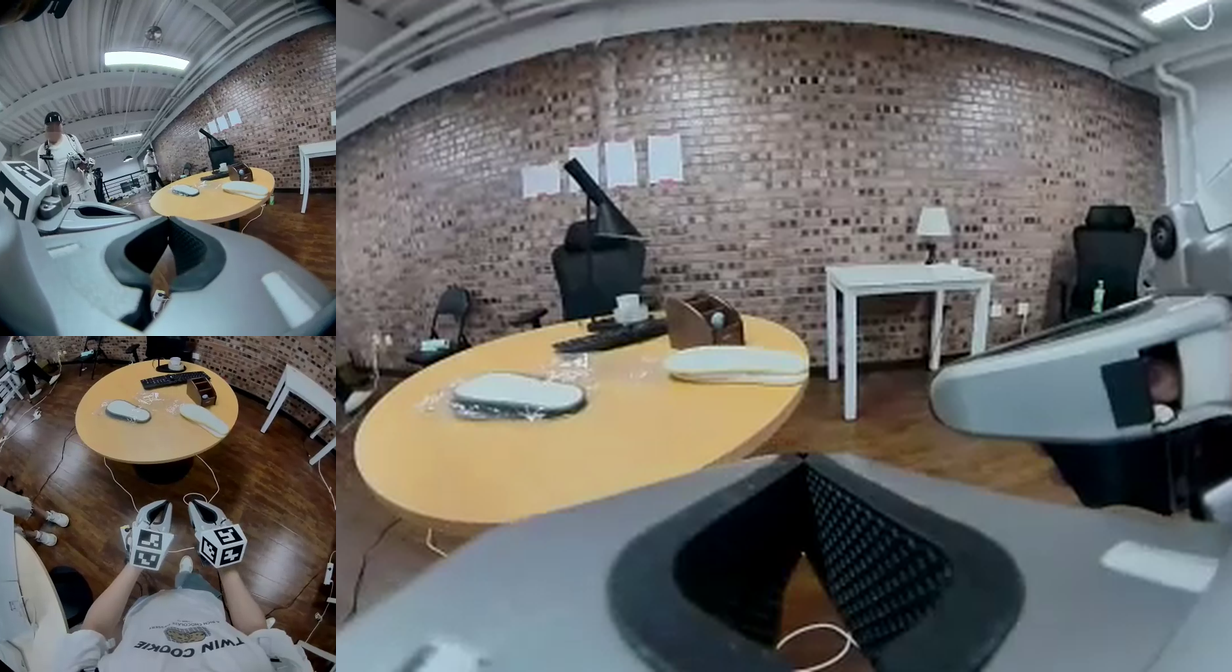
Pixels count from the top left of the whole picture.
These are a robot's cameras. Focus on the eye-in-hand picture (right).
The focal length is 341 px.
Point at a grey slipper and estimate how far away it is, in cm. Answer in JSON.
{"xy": [522, 394], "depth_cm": 46.9}
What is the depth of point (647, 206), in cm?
203.2
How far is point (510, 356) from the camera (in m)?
0.734
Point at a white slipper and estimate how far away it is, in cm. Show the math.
Location: (737, 367)
Edges: (664, 364), (808, 367)
Apparent size = sqrt((808 - 664)^2 + (367 - 364)^2) = 144 px
Real size ≈ 27.0 cm
Distance = focal length * real size / apparent size = 341 * 27.0 / 144 = 63.9 cm
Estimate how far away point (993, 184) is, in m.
2.200
